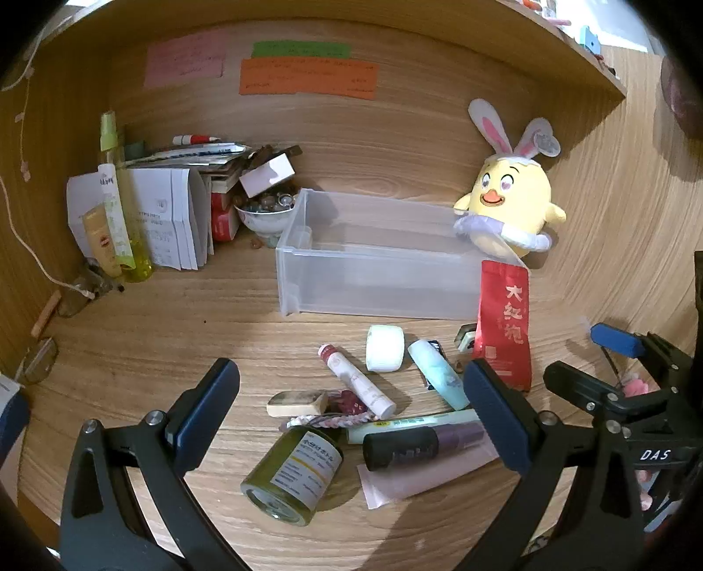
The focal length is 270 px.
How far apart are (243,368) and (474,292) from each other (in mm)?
232

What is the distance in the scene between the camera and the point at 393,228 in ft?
1.243

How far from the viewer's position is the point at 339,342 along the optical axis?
0.808 ft

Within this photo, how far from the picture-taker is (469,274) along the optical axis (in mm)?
241

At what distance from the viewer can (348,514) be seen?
12.5 centimetres

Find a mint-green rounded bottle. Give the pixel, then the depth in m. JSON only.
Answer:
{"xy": [440, 374], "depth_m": 0.201}

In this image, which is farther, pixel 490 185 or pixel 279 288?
pixel 490 185

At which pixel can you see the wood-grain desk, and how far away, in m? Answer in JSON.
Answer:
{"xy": [154, 316], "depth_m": 0.235}

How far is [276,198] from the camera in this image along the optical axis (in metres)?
0.353

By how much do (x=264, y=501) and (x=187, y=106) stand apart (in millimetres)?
493

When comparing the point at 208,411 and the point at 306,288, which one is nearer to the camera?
the point at 208,411

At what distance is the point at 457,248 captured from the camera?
1.319 feet

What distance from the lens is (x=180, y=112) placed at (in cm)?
30.3

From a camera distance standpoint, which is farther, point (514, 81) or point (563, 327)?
point (514, 81)

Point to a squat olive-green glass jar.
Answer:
(292, 470)

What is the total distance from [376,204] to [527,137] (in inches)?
12.30

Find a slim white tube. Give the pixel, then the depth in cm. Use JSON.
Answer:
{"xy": [356, 382], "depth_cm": 18.6}

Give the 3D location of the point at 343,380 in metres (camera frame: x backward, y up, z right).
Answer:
(-0.196, -0.073, -0.006)

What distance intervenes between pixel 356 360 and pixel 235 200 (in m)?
0.275

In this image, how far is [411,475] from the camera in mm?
142

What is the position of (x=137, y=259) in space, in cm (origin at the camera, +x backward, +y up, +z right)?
(-26.4, 3.1, -27.3)
